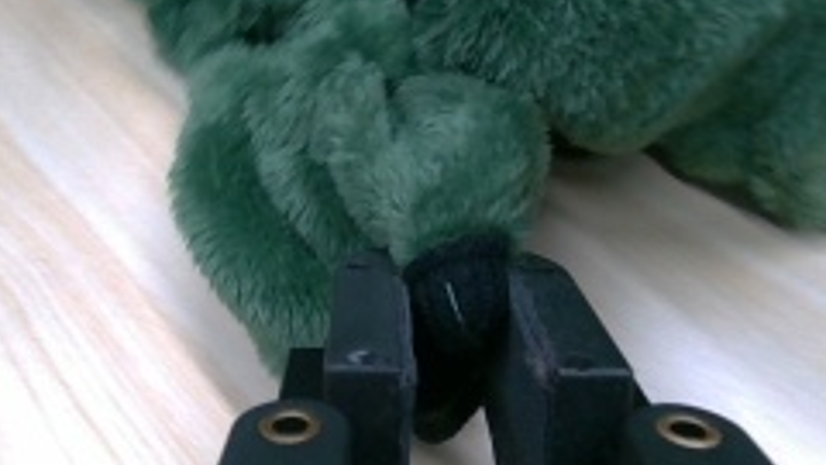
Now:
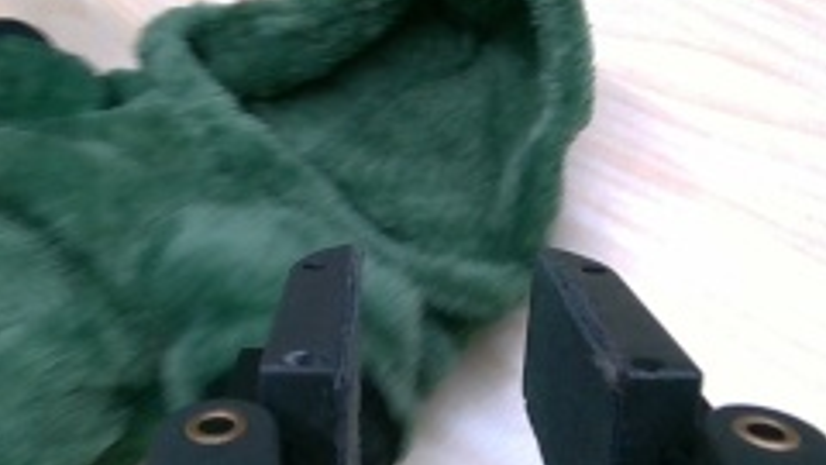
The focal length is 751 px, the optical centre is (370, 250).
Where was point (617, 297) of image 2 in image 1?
on the gripper
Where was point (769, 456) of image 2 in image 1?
on the gripper
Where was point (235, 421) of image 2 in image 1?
on the gripper
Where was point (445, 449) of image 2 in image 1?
hidden
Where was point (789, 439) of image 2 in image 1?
on the gripper
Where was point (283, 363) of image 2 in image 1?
on the gripper
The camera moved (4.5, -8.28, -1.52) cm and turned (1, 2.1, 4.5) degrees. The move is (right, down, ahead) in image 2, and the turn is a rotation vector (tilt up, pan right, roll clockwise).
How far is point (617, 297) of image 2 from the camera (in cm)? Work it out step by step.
In image 1: it moves with the camera, so can't triangulate
Depth by eye ≈ 8.8 cm
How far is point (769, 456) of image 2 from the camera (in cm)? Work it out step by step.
In image 1: it moves with the camera, so can't triangulate
Depth by eye ≈ 6.5 cm
